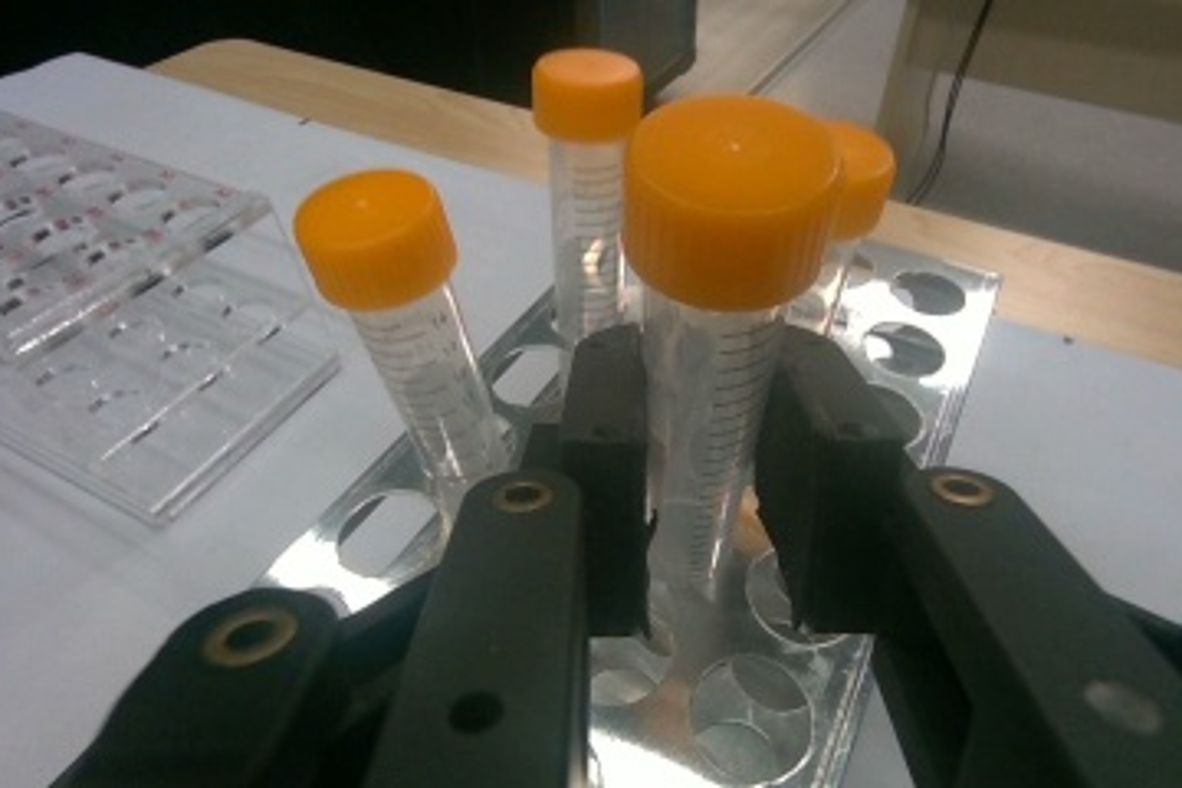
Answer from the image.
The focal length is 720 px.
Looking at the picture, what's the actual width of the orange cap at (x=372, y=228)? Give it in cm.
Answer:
2.0
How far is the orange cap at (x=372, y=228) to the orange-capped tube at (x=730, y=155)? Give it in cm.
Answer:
5.8
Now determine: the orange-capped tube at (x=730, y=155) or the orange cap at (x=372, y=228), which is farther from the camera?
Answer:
orange cap
